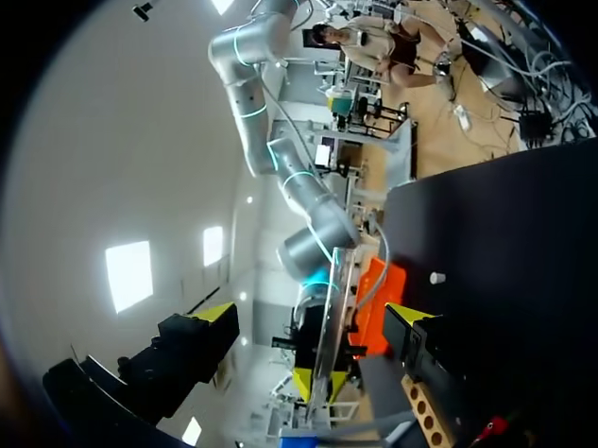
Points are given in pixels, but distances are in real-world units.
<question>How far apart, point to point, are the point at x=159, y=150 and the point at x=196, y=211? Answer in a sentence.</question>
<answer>It comes to 3.8 feet.</answer>
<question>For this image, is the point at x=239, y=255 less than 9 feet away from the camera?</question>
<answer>no</answer>
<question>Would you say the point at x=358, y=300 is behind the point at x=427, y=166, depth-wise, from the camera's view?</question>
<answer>no</answer>
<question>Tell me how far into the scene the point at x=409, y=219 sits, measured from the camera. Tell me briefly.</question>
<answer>1.6 feet from the camera.</answer>
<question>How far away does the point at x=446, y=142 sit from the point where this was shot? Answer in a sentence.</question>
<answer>The depth is 4.1 feet.</answer>
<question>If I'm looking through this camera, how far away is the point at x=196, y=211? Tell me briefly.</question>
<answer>Depth: 8.6 feet.</answer>
